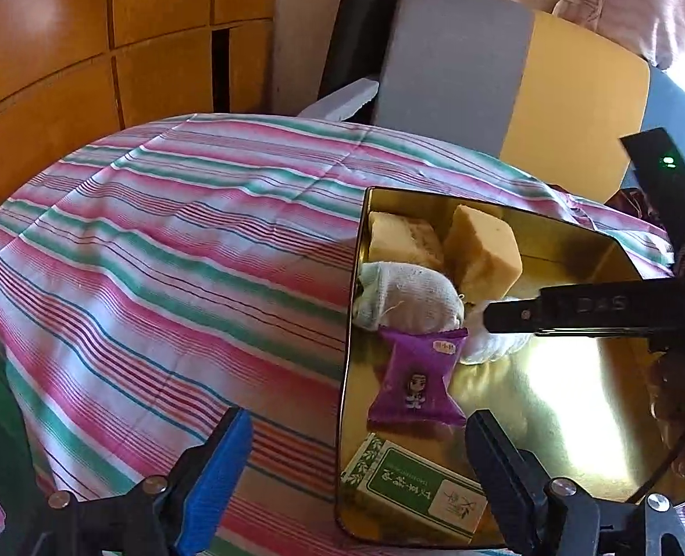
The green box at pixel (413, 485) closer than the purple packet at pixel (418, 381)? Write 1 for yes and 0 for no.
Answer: 1
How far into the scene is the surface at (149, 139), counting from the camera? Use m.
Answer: 0.510 m
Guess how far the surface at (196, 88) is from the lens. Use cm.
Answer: 88.8 cm
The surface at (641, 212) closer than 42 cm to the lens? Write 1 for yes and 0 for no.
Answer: 0
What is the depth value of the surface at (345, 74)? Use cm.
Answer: 98.3 cm
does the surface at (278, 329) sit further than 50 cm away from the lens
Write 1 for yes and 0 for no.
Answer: 0
